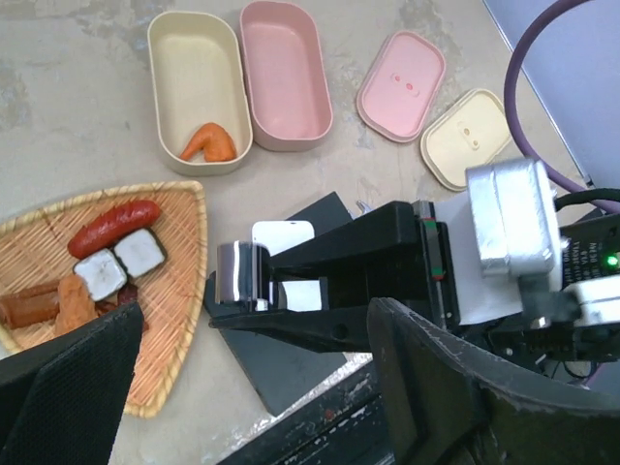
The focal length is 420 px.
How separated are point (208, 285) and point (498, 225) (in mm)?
336

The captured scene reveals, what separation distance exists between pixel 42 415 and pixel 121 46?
0.50 meters

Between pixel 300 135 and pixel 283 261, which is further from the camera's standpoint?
pixel 300 135

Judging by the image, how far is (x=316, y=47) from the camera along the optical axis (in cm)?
53.6

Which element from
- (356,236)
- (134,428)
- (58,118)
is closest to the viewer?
(356,236)

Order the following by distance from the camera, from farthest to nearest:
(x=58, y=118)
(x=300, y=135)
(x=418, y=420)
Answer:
1. (x=300, y=135)
2. (x=58, y=118)
3. (x=418, y=420)

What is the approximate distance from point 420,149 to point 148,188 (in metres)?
0.38

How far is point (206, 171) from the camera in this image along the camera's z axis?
45.7 cm

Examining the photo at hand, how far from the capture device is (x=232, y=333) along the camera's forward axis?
0.43 meters

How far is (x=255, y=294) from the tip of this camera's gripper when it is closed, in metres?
0.07

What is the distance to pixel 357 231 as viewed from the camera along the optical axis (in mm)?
211

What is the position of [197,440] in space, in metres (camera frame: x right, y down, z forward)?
(-0.115, 0.211, 0.412)

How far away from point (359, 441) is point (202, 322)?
22.2 centimetres

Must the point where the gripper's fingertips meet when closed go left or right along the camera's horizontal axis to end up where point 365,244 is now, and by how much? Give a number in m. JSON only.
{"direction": "right", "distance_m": 0.044}

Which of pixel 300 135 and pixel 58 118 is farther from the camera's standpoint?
pixel 300 135

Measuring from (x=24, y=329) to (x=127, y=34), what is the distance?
0.35 metres

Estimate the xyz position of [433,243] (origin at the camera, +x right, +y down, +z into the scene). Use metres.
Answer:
(0.057, 0.005, 0.198)

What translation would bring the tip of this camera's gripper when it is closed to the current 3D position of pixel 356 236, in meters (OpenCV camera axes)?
(0.040, -0.023, 0.064)

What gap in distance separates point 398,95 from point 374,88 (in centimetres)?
3.8

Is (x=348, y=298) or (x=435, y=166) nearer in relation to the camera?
(x=348, y=298)

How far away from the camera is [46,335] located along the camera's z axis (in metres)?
0.37

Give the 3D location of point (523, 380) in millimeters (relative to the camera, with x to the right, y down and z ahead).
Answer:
(43, 30, 86)

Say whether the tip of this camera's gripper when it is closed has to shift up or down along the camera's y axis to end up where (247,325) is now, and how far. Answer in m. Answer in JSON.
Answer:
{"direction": "down", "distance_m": 0.025}

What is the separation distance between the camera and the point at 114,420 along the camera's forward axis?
0.381 ft

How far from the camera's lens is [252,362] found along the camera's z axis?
0.43 metres

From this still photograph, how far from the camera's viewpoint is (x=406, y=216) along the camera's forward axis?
19.8 cm

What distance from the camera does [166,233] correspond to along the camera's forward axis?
419 mm
